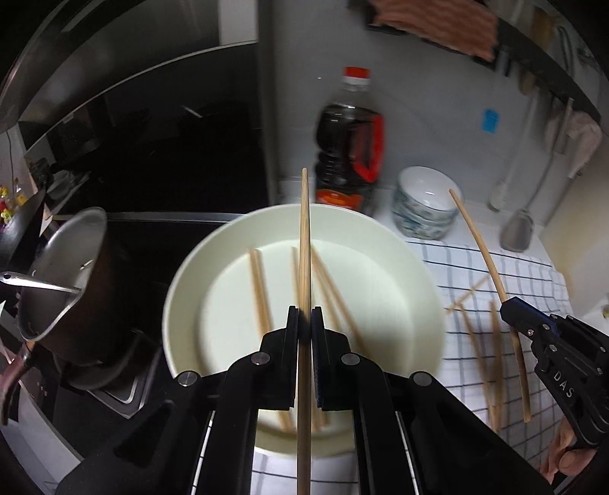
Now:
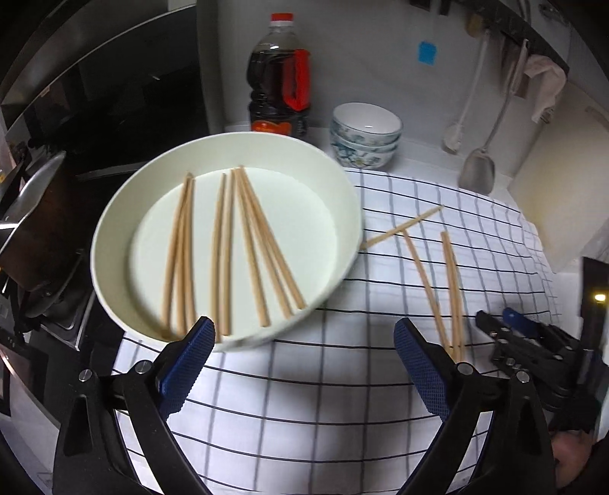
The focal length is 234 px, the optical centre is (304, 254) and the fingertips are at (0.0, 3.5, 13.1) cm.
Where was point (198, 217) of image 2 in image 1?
[273, 296]
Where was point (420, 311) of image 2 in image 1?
[473, 380]
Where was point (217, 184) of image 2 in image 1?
[288, 259]
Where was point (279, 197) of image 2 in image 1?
[352, 277]
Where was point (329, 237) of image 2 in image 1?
[405, 323]
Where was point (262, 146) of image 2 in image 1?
[334, 222]
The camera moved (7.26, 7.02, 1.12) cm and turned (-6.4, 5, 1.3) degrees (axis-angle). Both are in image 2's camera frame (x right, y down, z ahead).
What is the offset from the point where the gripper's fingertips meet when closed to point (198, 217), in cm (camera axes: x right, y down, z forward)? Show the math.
In image 1: (273, 296)
Lens distortion: too large to triangulate
Depth ≈ 27.1 cm
Right of the camera ≈ -13.4 cm
Down from the camera ≈ -4.7 cm
From the fingertips = (right, down, depth) - fingertips = (-13.4, -4.7, 27.1) - (0.0, 3.5, 13.1) = (-13.4, -8.2, 14.0) cm
Is that point where the fingertips would close? no
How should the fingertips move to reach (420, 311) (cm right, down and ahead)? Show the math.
In image 1: (473, 380)
Lens distortion: too large to triangulate
Depth ≈ 24.3 cm
Right of the camera ≈ 13.5 cm
Down from the camera ≈ 6.6 cm
From the fingertips = (right, down, depth) - fingertips = (13.5, 6.6, 24.3) - (0.0, 3.5, 13.1) = (13.5, 3.1, 11.2) cm
Is that point where the fingertips would close? no
